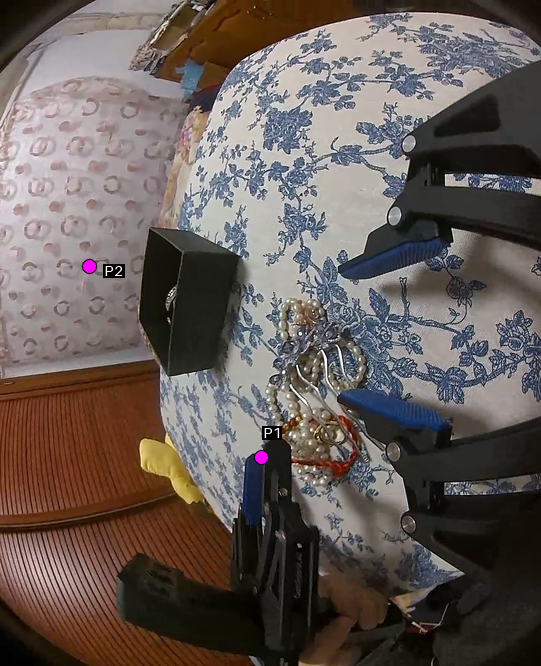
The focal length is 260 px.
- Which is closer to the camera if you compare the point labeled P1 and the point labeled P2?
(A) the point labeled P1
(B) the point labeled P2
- A
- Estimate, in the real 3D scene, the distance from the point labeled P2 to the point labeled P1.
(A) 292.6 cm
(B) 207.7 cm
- B
